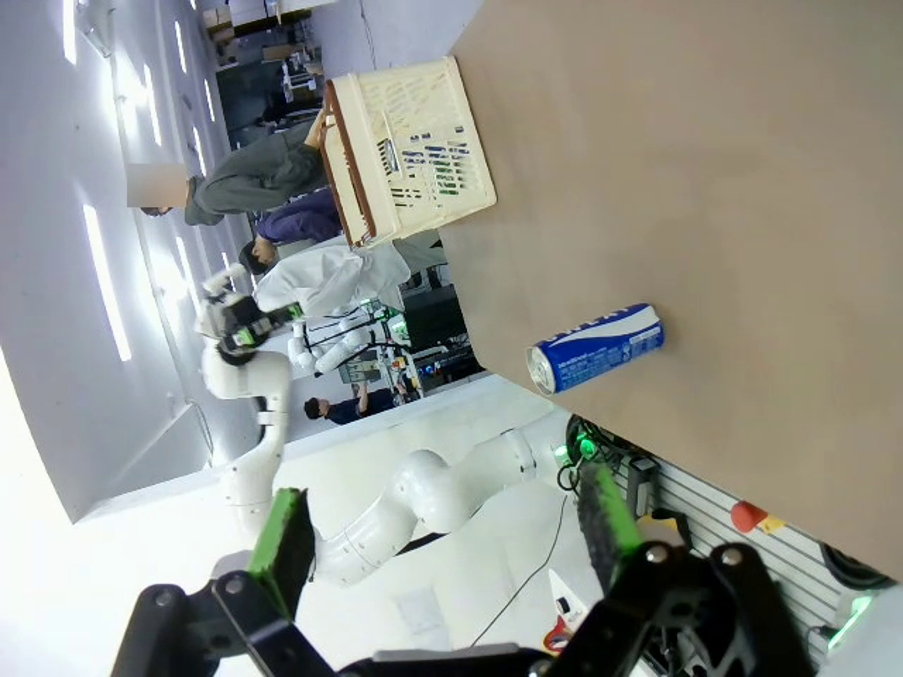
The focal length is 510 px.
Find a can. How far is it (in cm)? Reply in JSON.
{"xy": [603, 344], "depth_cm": 46.2}
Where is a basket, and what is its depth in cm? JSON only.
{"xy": [402, 151], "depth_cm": 71.0}
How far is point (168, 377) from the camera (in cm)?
352.6
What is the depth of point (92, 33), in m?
2.894
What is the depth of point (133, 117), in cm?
370.4
